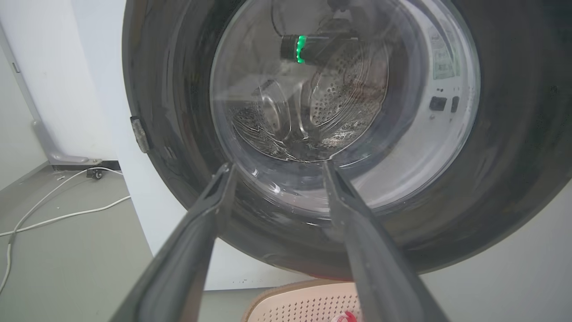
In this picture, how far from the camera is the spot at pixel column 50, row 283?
The camera is 543 mm from the spot at pixel column 50, row 283.
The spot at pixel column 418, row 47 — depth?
The spot at pixel column 418, row 47 sits about 307 mm away.
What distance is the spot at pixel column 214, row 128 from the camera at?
It's 324 mm away.
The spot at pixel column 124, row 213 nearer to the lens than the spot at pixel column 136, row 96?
No.
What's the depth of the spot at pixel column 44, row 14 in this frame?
The depth is 678 mm.
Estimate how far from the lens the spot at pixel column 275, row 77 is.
342 mm.
